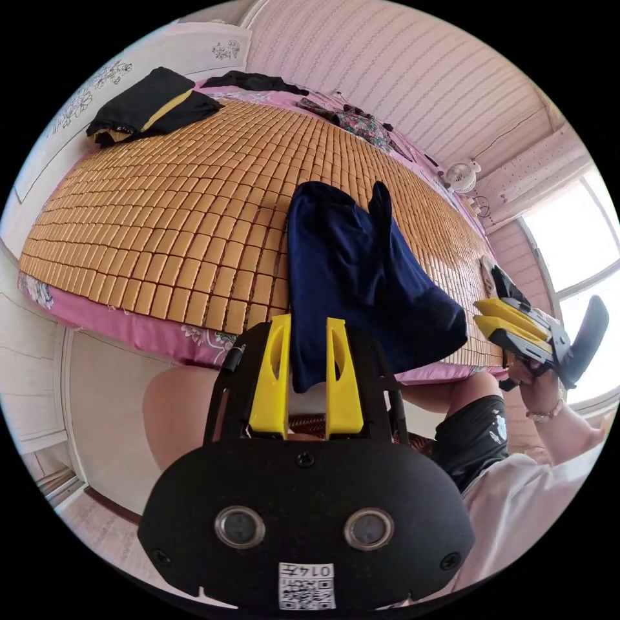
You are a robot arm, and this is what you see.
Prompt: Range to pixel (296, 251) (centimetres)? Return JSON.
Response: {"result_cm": 23.7}

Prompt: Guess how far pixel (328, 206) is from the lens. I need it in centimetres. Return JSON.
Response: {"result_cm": 25.6}

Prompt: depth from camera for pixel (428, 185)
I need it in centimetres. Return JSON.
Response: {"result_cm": 64.5}

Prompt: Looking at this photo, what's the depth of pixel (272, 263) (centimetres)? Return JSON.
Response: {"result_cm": 22.9}

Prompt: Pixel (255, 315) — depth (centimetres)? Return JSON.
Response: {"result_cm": 20.4}

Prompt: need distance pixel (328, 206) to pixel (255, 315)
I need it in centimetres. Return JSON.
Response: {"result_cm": 20.1}

